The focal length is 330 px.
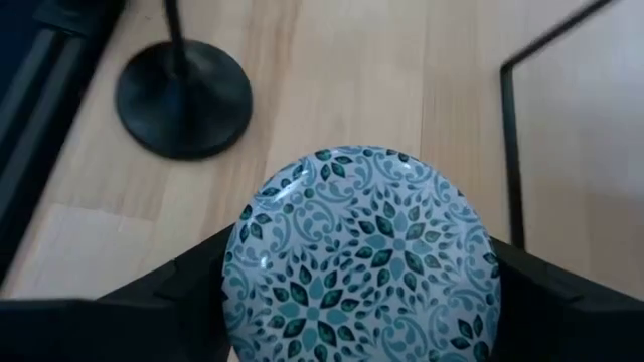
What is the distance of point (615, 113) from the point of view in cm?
27.8

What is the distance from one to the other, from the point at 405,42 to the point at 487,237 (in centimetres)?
19.6

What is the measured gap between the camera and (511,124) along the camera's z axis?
0.787ft

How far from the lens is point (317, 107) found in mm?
199

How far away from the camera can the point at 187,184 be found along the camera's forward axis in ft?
0.545

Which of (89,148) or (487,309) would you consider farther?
(89,148)

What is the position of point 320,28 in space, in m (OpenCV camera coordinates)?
(0.000, -0.099, 0.215)

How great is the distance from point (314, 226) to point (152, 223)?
119mm

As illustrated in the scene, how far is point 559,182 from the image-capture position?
0.782 ft

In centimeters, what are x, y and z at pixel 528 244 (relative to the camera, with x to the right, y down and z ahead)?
(13.8, 4.4, 21.5)

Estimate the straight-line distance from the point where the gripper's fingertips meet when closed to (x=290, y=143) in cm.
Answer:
9.2

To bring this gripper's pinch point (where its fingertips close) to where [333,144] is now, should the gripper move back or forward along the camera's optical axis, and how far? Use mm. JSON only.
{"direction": "forward", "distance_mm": 86}

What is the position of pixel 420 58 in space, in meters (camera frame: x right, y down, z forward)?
(0.071, -0.086, 0.232)

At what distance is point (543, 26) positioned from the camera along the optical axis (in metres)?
0.282

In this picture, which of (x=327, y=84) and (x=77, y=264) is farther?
(x=327, y=84)

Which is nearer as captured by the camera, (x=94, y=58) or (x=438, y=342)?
(x=438, y=342)

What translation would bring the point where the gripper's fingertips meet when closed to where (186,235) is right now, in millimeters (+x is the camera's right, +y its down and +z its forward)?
(-76, 9, 50)

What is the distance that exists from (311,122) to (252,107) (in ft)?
0.116

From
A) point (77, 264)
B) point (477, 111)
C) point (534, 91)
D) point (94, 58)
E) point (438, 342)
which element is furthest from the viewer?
point (534, 91)

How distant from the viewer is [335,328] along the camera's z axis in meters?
0.066

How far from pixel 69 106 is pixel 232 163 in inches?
3.29

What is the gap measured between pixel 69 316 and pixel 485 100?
26.3 centimetres

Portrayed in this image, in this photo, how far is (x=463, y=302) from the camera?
6.6cm

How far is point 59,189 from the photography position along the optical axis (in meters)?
0.151

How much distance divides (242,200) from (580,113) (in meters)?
0.279

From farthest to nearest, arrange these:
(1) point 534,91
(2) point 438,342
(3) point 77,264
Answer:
1. (1) point 534,91
2. (3) point 77,264
3. (2) point 438,342

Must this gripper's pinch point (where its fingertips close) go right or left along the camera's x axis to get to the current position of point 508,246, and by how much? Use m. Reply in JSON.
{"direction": "right", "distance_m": 0.039}
